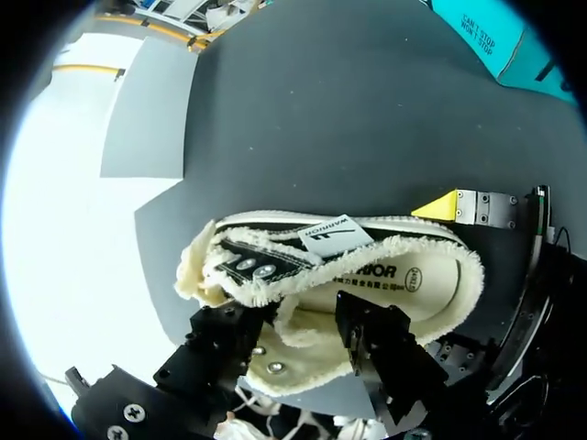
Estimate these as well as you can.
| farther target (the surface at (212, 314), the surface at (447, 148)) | surface at (447, 148) |
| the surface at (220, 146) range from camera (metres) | 0.22 |
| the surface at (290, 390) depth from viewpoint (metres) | 0.07 |
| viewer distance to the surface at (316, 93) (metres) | 0.15 |
